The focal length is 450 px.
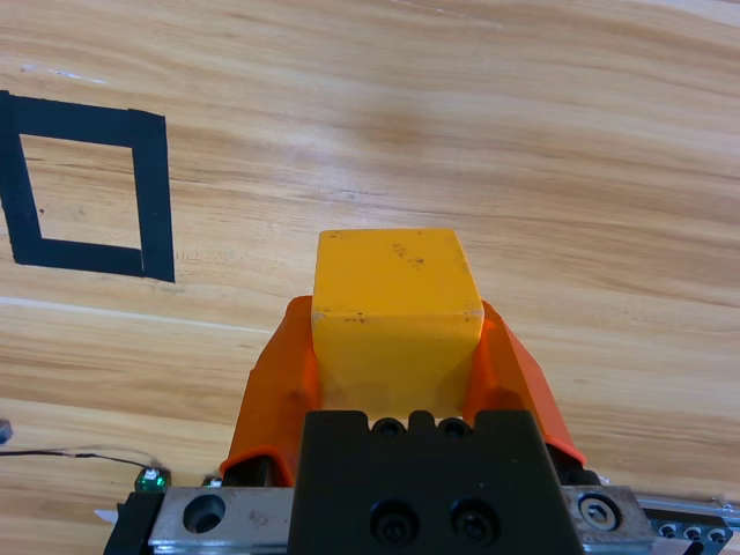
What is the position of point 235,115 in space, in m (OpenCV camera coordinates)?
(-0.072, -0.093, 0.243)

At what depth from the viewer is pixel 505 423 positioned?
83mm

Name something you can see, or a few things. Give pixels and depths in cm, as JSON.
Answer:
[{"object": "tape rectangle", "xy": [87, 186], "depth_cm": 26.3}, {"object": "yellow cube", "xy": [396, 313], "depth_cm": 11.8}]

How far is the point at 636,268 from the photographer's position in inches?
11.00

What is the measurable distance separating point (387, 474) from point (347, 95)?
0.210 metres

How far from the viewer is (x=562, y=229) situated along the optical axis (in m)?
0.268

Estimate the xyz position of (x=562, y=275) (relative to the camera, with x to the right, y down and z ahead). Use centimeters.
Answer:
(12.1, -0.7, 28.3)

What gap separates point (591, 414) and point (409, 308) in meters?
0.279

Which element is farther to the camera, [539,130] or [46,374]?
[46,374]

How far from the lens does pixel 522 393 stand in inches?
4.08

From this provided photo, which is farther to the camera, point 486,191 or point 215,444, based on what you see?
point 215,444

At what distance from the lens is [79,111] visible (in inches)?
9.58

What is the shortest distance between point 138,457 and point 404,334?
0.340m

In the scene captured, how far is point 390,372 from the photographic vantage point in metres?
0.128

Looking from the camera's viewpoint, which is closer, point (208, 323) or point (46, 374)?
point (208, 323)

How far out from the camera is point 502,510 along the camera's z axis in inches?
2.65

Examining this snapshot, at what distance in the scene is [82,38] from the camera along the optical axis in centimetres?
22.7

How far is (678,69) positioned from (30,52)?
0.331m
